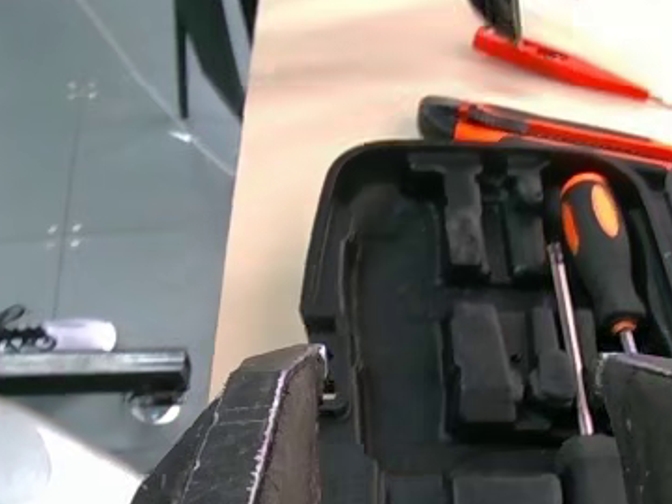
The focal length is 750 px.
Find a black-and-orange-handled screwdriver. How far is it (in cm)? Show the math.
Pixel: (596, 234)
Endpoints: (578, 273), (630, 254)
Size in pixels = √((630 − 578)² + (273 − 254)²) = 55 px
Actual size ≈ 2.2 cm
Distance from the camera = focal length × actual size ÷ size in pixels = 750 × 2.2 ÷ 55 = 30.0 cm
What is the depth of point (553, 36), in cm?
45.7
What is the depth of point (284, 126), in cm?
37.7
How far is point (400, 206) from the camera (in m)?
0.329
